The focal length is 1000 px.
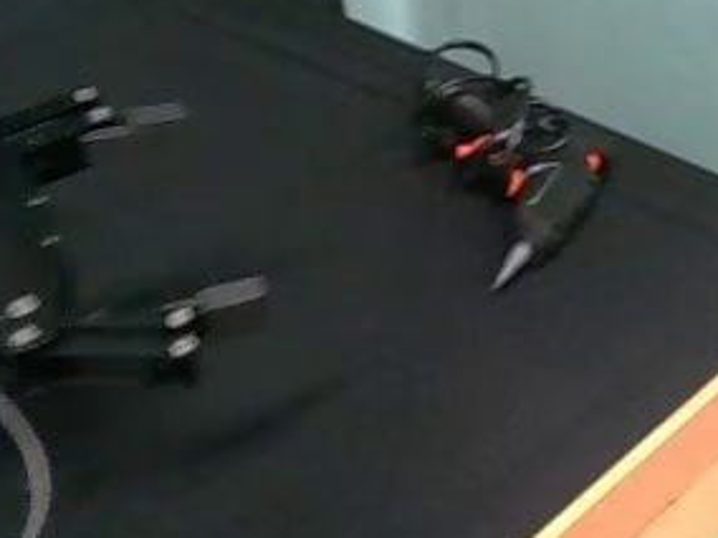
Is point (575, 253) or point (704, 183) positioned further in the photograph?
point (704, 183)

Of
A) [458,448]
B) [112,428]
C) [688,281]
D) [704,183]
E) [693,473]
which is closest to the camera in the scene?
[693,473]

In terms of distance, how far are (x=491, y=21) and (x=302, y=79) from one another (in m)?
0.439

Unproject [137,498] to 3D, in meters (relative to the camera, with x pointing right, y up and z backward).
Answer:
(-0.081, -0.085, -0.375)

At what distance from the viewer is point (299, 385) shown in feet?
1.369

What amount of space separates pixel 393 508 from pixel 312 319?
0.388ft

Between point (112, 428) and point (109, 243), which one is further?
point (109, 243)

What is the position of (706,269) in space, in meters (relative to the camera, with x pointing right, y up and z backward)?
(0.162, 0.001, -0.453)

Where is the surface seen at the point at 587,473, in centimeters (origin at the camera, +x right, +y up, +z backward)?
(8.5, -7.6, -36.1)

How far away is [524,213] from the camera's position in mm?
464

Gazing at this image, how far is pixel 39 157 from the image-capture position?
33.8 centimetres

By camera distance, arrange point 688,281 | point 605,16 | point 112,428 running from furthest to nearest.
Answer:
point 605,16 > point 688,281 > point 112,428

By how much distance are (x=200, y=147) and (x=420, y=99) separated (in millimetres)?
135

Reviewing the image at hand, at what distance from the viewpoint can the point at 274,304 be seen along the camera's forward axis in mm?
462

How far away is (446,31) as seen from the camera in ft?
3.562

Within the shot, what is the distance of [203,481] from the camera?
37.8 centimetres

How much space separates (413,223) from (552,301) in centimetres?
9.2

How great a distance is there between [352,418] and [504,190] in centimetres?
17.0

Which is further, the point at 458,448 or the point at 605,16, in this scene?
the point at 605,16

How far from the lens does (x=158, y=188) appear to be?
0.553m

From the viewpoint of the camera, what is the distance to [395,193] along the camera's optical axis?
1.737 ft

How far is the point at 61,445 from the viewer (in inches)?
15.78

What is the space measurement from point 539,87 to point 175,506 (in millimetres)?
736
